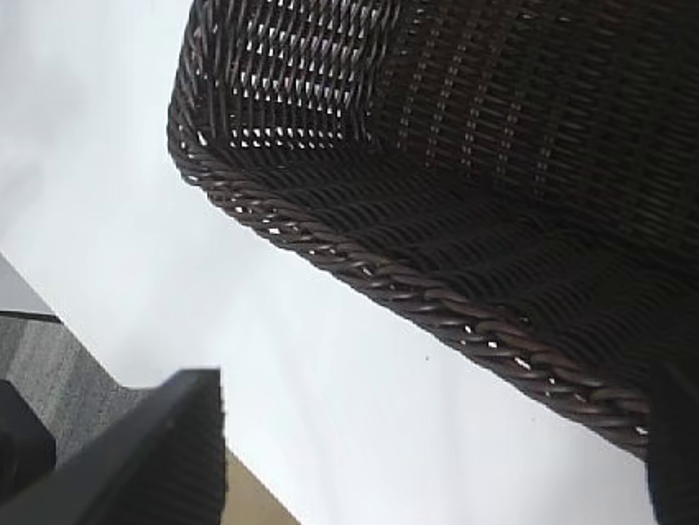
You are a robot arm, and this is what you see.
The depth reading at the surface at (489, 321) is 228 millimetres.
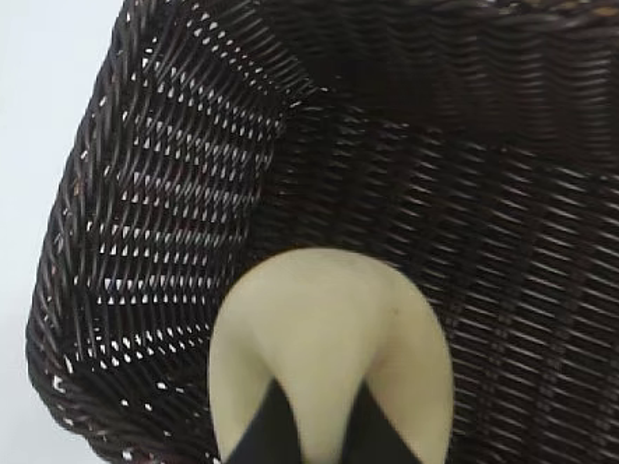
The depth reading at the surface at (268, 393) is 109 millimetres.
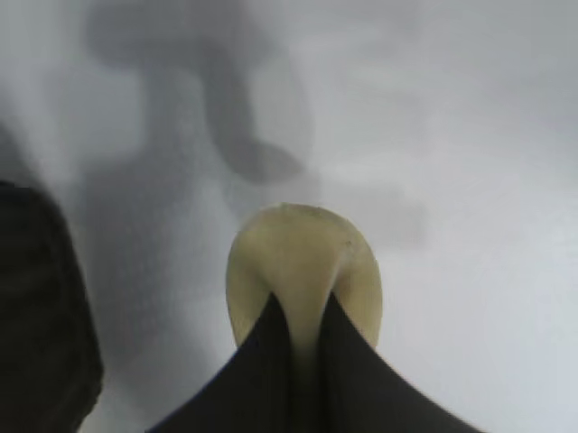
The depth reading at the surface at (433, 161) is 211 millimetres.
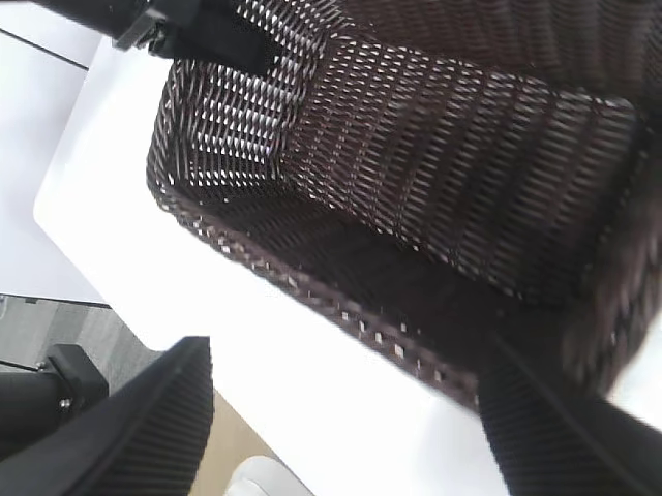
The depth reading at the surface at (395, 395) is 348 millimetres.
